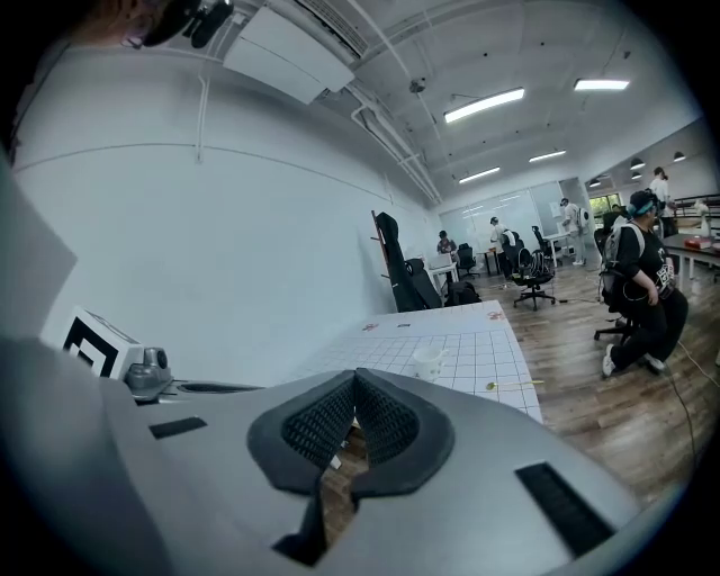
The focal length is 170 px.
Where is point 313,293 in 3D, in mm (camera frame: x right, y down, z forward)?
(-304, 70, 1102)

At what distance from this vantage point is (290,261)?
101.0cm

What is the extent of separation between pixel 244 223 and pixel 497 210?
18.988ft

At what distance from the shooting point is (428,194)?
4.074 metres

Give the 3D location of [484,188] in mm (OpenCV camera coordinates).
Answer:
(3680, -2772, 3944)

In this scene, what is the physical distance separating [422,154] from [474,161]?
5.957ft

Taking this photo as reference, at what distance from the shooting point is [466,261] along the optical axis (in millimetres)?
4794

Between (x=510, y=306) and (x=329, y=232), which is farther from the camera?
(x=510, y=306)

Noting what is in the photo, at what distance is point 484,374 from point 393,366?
354 mm

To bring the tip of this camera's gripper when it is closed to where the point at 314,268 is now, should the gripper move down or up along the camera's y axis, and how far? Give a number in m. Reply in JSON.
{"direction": "up", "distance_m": 0.152}

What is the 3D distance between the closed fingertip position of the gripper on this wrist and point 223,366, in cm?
83.7

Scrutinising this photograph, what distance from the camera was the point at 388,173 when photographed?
287.4cm

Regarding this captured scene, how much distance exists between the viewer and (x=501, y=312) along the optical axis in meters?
0.770

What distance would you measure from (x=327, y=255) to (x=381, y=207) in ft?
4.677

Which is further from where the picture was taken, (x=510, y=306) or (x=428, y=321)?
(x=510, y=306)

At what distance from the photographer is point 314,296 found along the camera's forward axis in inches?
43.34

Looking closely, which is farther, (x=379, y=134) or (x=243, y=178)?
(x=379, y=134)

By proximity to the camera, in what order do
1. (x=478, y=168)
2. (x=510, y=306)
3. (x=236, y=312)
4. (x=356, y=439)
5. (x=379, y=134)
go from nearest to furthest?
(x=236, y=312) < (x=356, y=439) < (x=379, y=134) < (x=510, y=306) < (x=478, y=168)

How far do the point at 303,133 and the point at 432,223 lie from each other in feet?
15.536

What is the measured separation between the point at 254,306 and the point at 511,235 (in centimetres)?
336.6

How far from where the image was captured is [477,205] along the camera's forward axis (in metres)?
4.215

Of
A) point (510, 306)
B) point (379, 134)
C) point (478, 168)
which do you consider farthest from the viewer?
point (478, 168)

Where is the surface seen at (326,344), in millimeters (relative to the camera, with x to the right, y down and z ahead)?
(-218, 420, 1094)

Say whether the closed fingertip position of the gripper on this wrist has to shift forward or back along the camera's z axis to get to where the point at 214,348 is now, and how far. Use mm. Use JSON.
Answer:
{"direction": "forward", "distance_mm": 477}

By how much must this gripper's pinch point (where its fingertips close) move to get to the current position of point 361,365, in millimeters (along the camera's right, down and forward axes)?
(19, 332, 639)

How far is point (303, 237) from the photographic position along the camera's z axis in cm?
111.5

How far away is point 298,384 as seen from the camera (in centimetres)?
7.9
